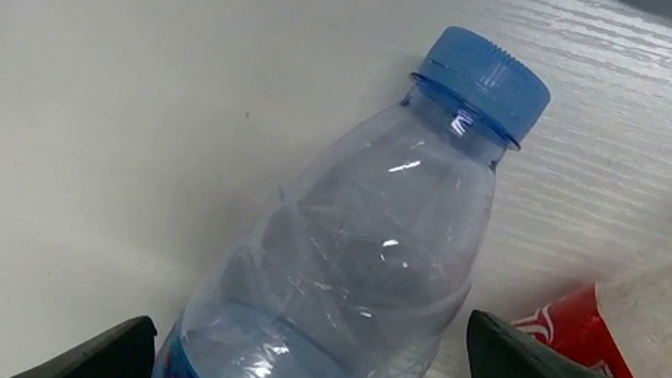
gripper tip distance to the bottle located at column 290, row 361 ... 1.6 cm
